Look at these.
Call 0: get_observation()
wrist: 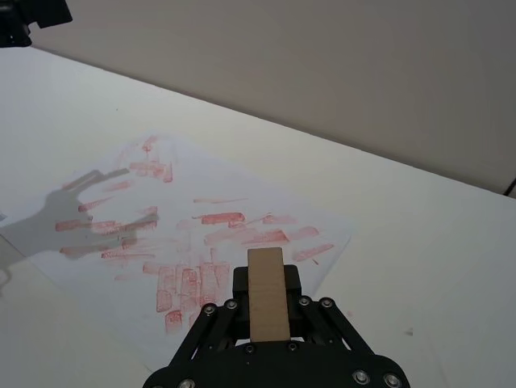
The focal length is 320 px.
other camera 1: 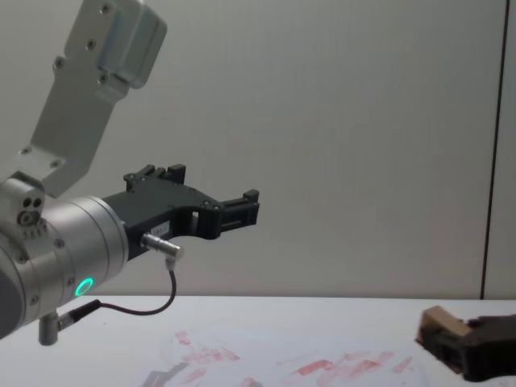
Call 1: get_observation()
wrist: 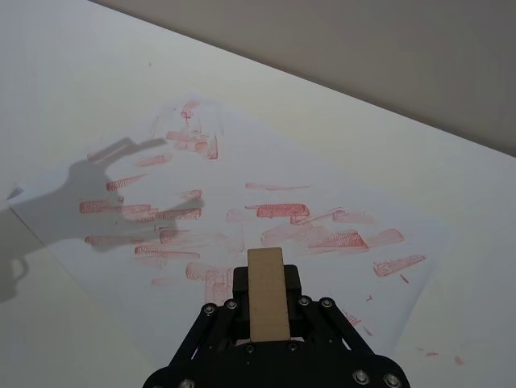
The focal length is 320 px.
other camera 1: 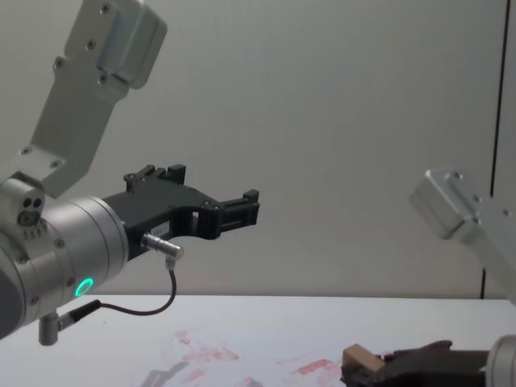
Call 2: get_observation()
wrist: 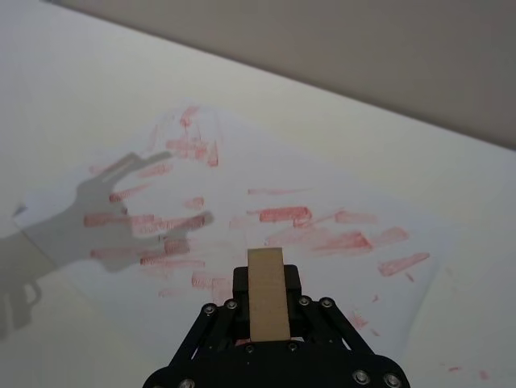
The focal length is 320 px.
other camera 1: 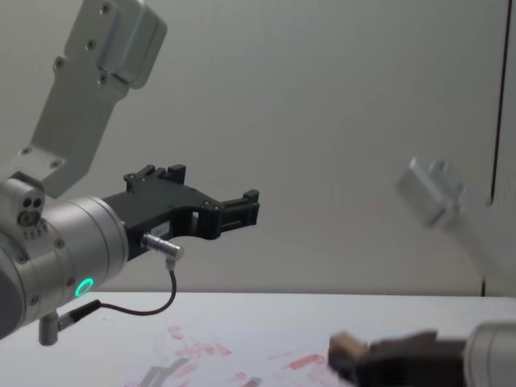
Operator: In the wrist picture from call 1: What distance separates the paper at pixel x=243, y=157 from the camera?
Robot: approx. 0.300m
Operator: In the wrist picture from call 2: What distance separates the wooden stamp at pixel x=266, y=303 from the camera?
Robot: approx. 0.140m
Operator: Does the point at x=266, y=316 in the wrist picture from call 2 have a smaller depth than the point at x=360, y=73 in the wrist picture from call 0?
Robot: yes
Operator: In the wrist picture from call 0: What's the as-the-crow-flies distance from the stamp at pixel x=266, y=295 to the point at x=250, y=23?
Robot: approx. 0.367m
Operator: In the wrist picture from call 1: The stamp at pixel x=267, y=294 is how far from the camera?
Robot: approx. 0.143m
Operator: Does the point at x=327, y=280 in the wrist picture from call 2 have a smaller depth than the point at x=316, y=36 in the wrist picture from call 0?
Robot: yes
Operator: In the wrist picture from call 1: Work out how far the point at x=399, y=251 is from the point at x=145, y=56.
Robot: approx. 0.385m
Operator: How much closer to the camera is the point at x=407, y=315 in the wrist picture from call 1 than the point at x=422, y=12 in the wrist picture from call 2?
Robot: 0.082m
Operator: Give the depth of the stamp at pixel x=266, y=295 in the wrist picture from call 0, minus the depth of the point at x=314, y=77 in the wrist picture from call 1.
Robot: -0.258m
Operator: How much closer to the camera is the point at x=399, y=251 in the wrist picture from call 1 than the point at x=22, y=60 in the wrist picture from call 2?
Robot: 0.190m
